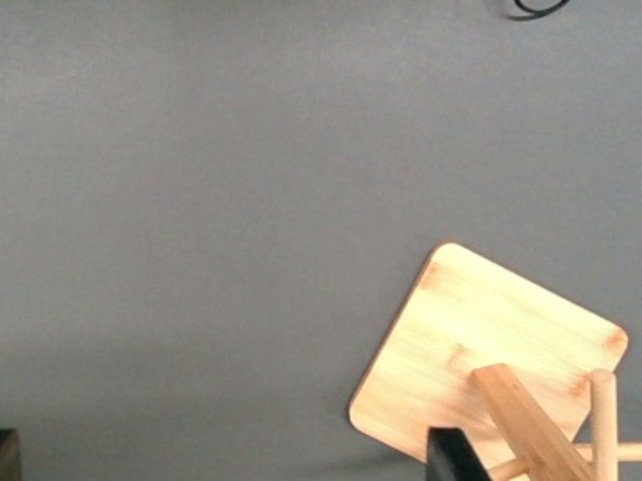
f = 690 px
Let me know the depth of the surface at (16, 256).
52.4 cm
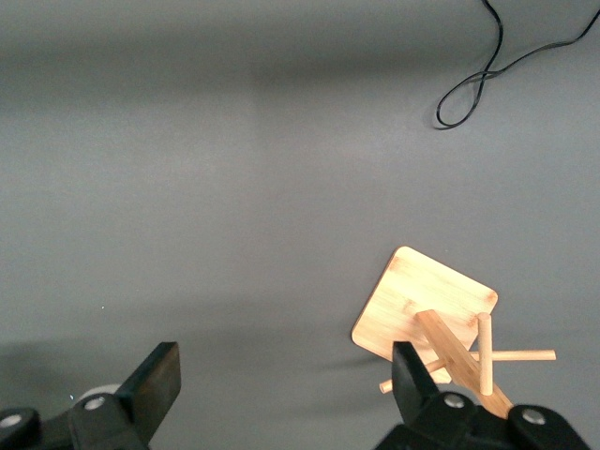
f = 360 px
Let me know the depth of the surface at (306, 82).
50.7 cm
